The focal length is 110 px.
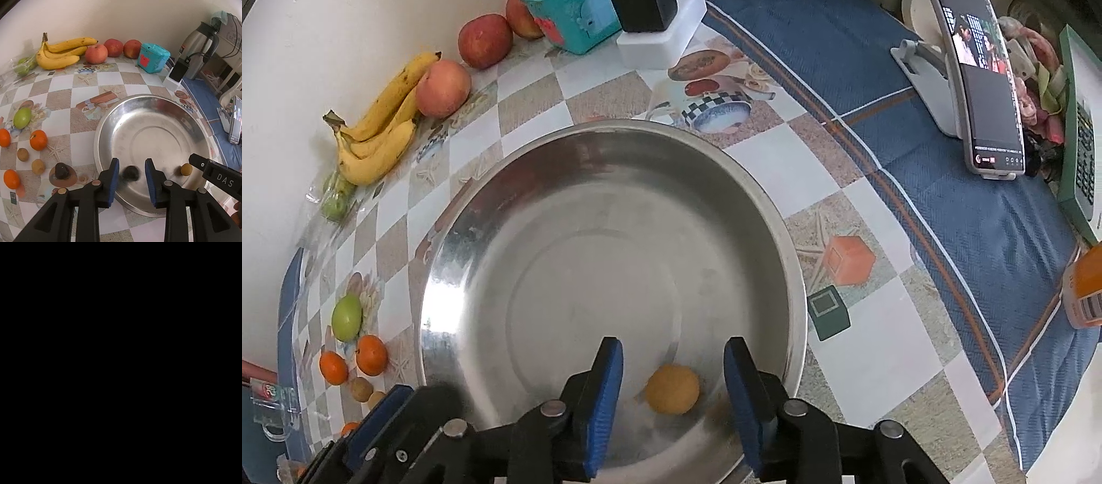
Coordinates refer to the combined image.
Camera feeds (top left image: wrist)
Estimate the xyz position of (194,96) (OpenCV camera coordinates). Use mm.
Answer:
(258, -94, 338)

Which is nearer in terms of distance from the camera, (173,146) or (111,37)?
(173,146)

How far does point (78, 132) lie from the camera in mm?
206

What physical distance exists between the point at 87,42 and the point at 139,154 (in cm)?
38.9

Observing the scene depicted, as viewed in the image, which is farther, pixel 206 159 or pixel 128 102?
pixel 128 102

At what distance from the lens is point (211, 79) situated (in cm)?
44.9

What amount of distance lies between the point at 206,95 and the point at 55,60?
56.7 cm

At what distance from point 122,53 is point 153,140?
14.77 inches

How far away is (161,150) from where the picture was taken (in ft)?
0.686

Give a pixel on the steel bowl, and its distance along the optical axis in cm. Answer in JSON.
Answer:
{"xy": [199, 130], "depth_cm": 21.6}

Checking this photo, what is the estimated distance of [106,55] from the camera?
321 mm

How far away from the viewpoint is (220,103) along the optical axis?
37.4 cm

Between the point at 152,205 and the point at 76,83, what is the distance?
31.4cm

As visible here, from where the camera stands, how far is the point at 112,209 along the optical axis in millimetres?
140

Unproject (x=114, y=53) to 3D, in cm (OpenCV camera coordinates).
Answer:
(-2.8, -24.3, 35.9)

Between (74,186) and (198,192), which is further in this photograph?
(74,186)

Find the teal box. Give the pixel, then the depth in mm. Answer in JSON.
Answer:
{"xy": [154, 57], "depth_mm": 300}

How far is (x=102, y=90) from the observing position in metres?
0.271

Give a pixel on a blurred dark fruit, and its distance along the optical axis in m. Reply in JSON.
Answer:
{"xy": [130, 173], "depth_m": 0.170}

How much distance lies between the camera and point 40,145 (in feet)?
0.523
